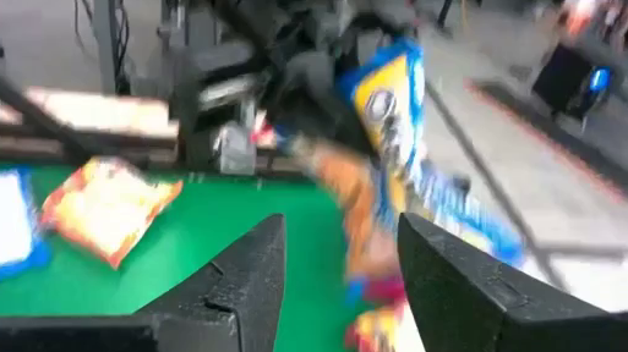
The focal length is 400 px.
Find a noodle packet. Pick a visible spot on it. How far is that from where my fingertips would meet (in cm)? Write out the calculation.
Where the fingertips would meet: at (352, 233), depth ≈ 10.9 cm
Noodle packet: at (102, 209), depth ≈ 43.8 cm
Forward = object depth - fingertip depth = 43.8 - 10.9 = 32.9 cm
Right of the fingertips ≈ -24.4 cm
Down from the fingertips ≈ 3.0 cm
Total distance = √(forward² + right² + down²) = √(32.9² + (-24.4)² + 3.0²) = 41.1 cm
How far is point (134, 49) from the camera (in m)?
2.347
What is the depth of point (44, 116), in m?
0.485
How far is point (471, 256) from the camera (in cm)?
7.7
